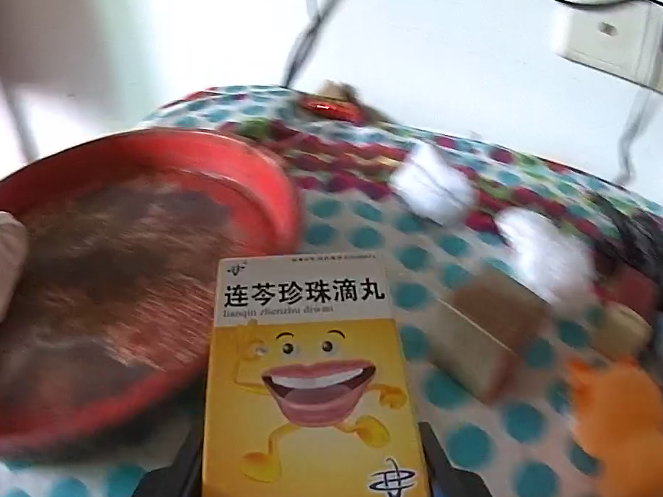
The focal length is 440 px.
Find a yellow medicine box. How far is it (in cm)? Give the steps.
Pixel: (312, 399)
Endpoints: (205, 410), (411, 401)
Apparent span = sqrt((411 - 205)**2 + (410 - 401)**2) = 206 px
True span ~ 5.0 cm
Depth = focal length * true span / apparent span = 440 * 5.0 / 206 = 10.7 cm
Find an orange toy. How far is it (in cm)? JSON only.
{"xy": [625, 442], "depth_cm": 15.4}
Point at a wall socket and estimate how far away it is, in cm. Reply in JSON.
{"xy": [604, 27], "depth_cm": 27.2}
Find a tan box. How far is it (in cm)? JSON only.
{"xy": [488, 337], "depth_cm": 18.9}
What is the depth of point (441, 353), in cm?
22.1
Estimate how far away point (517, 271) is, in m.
0.256
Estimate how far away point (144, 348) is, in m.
0.243
